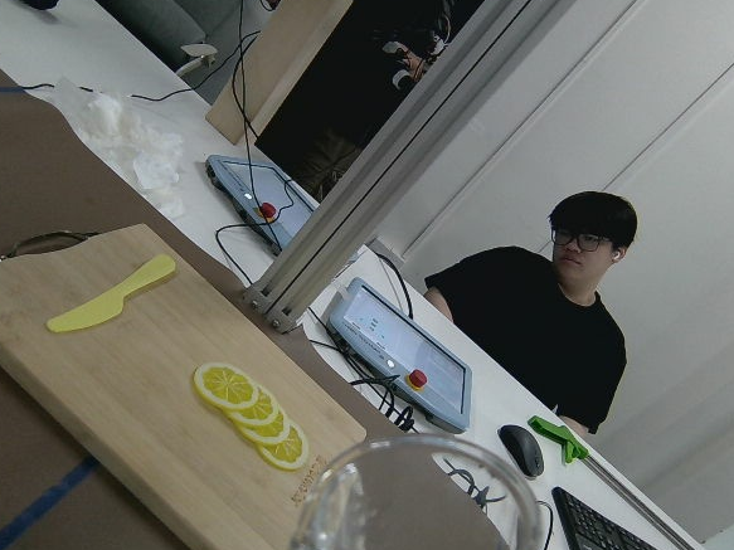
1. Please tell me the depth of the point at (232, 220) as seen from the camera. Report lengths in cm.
about 102.2 centimeters
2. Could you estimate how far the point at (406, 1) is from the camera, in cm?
about 112.3 centimeters
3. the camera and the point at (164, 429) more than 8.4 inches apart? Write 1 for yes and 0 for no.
1
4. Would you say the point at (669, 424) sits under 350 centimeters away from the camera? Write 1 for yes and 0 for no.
1
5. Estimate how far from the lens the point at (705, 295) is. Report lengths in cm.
about 236.8 centimeters
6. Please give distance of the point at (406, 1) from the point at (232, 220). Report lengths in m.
about 0.540 meters
